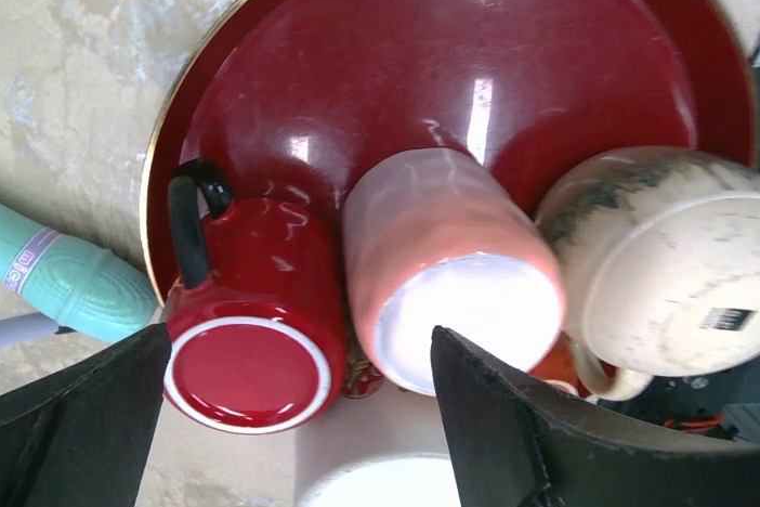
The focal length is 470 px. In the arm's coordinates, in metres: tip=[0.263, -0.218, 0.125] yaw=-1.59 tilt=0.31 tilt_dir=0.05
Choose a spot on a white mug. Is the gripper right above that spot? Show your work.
White mug: at (657, 217)
Going straight down, the gripper lands at: (313, 197)
Error right in the picture ≈ 0.135 m
Error up in the picture ≈ 0.022 m (as if seen from straight overhead; perspective puts the point's pixel below the landing spot)
Picture right, in the arm's axes = (cos(yaw), sin(yaw)) = (cos(-1.59), sin(-1.59)) = (-0.019, -1.000)
Picture up, in the arm's axes = (-sin(yaw), cos(yaw)) = (1.000, -0.019)
Move = error right * picture right + error up * picture up = 0.135 * (-0.019, -1.000) + 0.022 * (1.000, -0.019) = (0.019, -0.135) m
Target = tip + move = (0.263, -0.218) + (0.019, -0.135) = (0.282, -0.353) m
Length of the move = sqrt(0.019^2 + (-0.135)^2) = 0.136 m
Lined up (within 0.02 m)? 0.136 >= 0.02, so no
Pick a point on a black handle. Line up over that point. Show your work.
Black handle: at (198, 176)
Going straight down, the gripper lands at: (313, 197)
Error right in the picture ≈ -0.052 m
Error up in the picture ≈ 0.020 m
Picture right, in the arm's axes = (cos(yaw), sin(yaw)) = (cos(-1.59), sin(-1.59)) = (-0.019, -1.000)
Picture up, in the arm's axes = (-sin(yaw), cos(yaw)) = (1.000, -0.019)
Move = error right * picture right + error up * picture up = -0.052 * (-0.019, -1.000) + 0.020 * (1.000, -0.019) = (0.021, 0.052) m
Target = tip + move = (0.263, -0.218) + (0.021, 0.052) = (0.284, -0.166) m
Length of the move = sqrt(0.021^2 + 0.052^2) = 0.056 m
Lined up before moving (within 0.02 m)? 0.056 >= 0.02, so no
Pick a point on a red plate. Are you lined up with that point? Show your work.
Red plate: at (332, 80)
Going straight down, the gripper lands at: (313, 197)
Error right in the picture ≈ 0.009 m
Error up in the picture ≈ 0.059 m
Picture right, in the arm's axes = (cos(yaw), sin(yaw)) = (cos(-1.59), sin(-1.59)) = (-0.019, -1.000)
Picture up, in the arm's axes = (-sin(yaw), cos(yaw)) = (1.000, -0.019)
Move = error right * picture right + error up * picture up = 0.009 * (-0.019, -1.000) + 0.059 * (1.000, -0.019) = (0.059, -0.010) m
Target = tip + move = (0.263, -0.218) + (0.059, -0.010) = (0.322, -0.228) m
Length of the move = sqrt(0.059^2 + (-0.010)^2) = 0.060 m
Lined up (within 0.02 m)? 0.060 >= 0.02, so no
